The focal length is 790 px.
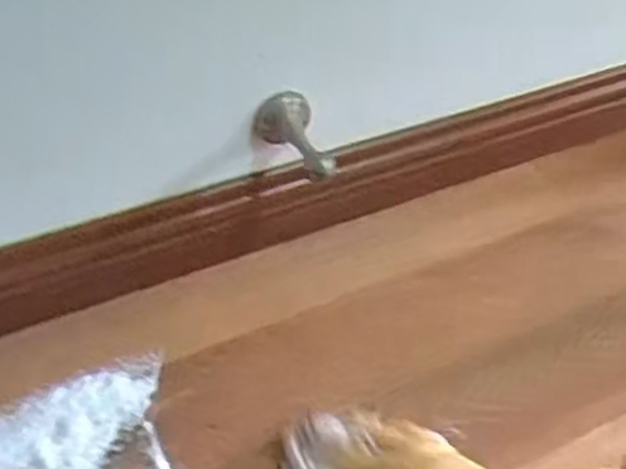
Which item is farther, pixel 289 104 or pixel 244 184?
pixel 244 184

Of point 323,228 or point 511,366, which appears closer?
point 511,366

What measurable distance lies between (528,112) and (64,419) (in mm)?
504

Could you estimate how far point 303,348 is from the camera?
63.6 cm

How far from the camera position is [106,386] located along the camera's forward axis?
1.972ft

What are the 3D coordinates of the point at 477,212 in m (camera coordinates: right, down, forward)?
(0.158, -0.021, 0.749)

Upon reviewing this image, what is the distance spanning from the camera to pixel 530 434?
0.597 metres

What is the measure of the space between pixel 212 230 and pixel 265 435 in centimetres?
18.0

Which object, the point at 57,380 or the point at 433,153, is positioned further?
the point at 433,153

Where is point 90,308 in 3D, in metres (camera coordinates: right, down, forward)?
(-0.186, 0.062, 0.662)

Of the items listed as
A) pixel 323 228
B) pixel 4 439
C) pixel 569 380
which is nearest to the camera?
pixel 4 439

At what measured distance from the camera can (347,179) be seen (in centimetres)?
72.1

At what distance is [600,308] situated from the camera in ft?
2.274

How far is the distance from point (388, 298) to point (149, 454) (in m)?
0.234

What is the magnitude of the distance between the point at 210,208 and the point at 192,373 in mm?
141

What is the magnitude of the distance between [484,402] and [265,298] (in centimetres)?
20.1

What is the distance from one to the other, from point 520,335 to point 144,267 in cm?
32.3

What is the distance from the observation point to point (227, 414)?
600 millimetres

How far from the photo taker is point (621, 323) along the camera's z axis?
26.92 inches

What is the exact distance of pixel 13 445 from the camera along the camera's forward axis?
568mm

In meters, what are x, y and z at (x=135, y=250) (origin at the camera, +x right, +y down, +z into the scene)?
(-0.144, 0.013, 0.645)

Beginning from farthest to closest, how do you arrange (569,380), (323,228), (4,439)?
1. (323,228)
2. (569,380)
3. (4,439)

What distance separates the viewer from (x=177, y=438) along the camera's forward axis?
58.1 centimetres
